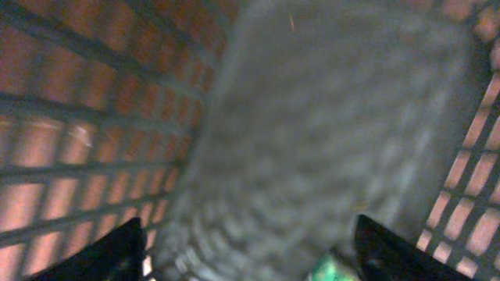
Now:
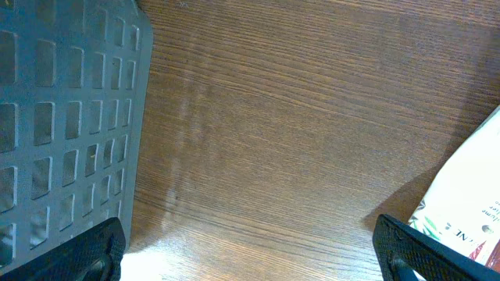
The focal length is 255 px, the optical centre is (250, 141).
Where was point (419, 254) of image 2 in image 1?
on the gripper
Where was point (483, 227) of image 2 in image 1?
out of view
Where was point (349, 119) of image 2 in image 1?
out of view
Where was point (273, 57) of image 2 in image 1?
out of view
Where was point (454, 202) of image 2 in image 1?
out of view
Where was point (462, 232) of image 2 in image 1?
out of view
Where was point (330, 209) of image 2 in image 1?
out of view
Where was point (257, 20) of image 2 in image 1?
out of view
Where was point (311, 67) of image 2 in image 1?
out of view
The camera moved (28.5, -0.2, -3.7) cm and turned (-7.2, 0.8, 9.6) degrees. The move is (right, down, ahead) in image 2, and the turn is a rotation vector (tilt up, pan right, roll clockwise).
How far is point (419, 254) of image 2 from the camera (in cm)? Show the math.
Match in image 1: it moves with the camera, so can't triangulate
Estimated depth ≈ 7.0 cm
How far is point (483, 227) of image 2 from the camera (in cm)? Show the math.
Match in image 1: out of view, so can't triangulate
Estimated depth ≈ 24.8 cm
